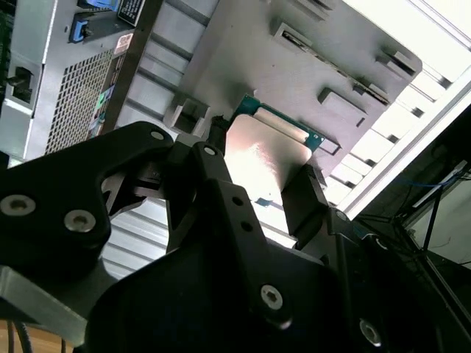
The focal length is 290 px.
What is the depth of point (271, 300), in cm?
6.4
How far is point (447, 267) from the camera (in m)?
1.50
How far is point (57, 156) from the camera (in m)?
0.08
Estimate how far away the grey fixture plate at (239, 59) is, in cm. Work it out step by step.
Physical size: about 21.5 cm
Edges: (210, 22), (380, 114)
Size in pixels = sqrt((380 - 210)^2 + (114 - 22)^2) = 193 px
Distance from the camera = focal length * physical size / size in pixels = 290 * 21.5 / 193 = 32.3 cm
